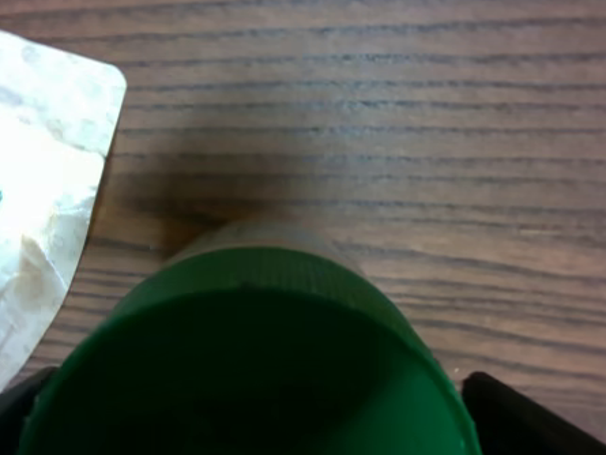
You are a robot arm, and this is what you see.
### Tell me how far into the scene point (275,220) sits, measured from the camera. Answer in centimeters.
It's roughly 13.9 centimeters from the lens.

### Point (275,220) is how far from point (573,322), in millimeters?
The distance is about 105 millimeters.

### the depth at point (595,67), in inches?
Approximately 5.6 inches.

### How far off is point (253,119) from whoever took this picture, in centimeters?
Looks like 13.5 centimeters.

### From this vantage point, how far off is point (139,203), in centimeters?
Depth: 13.5 centimeters.

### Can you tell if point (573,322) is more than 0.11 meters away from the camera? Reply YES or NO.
YES

